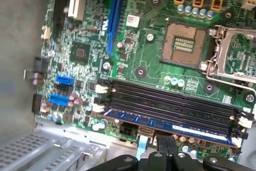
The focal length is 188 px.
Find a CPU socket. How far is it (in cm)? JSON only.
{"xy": [182, 43], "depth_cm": 19.5}
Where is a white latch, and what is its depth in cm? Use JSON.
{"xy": [244, 123], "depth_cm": 18.4}
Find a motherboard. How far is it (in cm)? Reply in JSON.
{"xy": [142, 60], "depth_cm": 20.3}
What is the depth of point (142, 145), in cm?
19.6
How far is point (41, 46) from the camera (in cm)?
21.5
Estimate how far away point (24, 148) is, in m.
0.196
